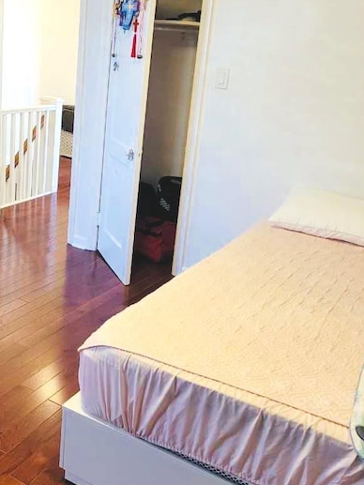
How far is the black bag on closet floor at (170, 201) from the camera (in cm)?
443.4
